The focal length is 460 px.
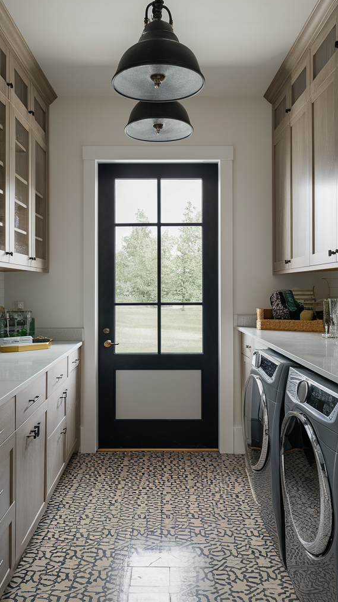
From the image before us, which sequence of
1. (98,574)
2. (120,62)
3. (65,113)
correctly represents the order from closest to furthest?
(120,62) → (98,574) → (65,113)

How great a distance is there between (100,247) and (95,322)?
59cm

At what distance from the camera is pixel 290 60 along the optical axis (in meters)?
2.83

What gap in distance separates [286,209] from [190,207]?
0.79m

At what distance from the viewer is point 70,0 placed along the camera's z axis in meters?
2.24

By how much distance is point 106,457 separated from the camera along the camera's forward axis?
3446 millimetres

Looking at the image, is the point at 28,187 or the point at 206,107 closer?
the point at 28,187

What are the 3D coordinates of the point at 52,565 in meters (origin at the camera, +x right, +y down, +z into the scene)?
(-0.52, 1.17, 2.11)

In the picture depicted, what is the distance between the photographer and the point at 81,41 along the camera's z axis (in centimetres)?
263

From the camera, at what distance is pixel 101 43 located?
266 centimetres

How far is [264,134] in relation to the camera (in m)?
3.47

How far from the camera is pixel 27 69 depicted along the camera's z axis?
2.79 metres

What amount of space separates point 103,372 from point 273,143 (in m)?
2.17

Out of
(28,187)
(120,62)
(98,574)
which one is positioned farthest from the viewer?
(28,187)

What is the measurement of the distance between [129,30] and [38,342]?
197 centimetres

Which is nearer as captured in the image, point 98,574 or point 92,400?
point 98,574

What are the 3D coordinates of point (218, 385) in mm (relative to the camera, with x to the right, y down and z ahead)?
(383, 648, 3619)

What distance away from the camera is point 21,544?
2018 mm

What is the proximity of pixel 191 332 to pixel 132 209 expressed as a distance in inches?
41.9

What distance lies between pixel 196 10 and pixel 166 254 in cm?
171

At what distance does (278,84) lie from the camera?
3.14 m

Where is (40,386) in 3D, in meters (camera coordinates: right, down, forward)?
(-0.63, 0.42, 2.28)

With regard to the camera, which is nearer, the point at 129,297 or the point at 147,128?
the point at 147,128
